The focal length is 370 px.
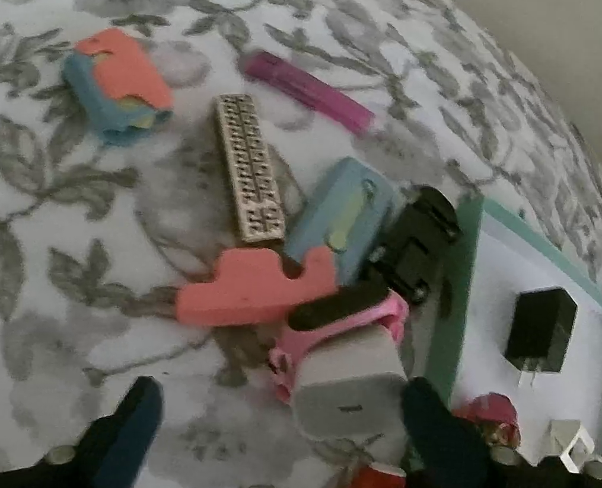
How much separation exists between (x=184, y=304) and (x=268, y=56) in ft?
0.497

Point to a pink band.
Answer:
[340, 329]

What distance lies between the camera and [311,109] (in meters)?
0.207

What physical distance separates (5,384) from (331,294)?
0.151m

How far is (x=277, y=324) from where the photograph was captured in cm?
16.6

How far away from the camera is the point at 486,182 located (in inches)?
9.82

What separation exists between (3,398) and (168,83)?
0.180 m

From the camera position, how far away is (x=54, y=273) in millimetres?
134

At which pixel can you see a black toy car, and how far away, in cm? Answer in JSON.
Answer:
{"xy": [417, 246], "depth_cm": 18.0}

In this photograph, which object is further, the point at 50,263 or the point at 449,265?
the point at 449,265

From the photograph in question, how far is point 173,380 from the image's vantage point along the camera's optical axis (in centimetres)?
14.2

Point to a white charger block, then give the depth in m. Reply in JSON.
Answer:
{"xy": [349, 394], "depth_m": 0.117}

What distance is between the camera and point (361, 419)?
119 mm

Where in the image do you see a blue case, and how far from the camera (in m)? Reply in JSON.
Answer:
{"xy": [340, 217], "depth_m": 0.176}

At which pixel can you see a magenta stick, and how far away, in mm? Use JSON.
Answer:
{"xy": [311, 89], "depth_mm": 202}

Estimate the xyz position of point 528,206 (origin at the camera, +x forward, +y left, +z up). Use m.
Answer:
(0.267, -0.194, 0.037)

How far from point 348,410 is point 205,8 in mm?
249

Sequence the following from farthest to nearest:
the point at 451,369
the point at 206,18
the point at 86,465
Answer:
1. the point at 206,18
2. the point at 451,369
3. the point at 86,465

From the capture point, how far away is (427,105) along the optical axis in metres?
0.247

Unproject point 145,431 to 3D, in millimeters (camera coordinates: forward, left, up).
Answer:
(84, 43, -51)

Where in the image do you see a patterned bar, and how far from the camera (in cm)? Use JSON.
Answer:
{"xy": [251, 169], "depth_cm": 16.7}

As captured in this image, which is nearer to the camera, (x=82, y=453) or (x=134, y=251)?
(x=82, y=453)

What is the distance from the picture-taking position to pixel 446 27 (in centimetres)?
30.6
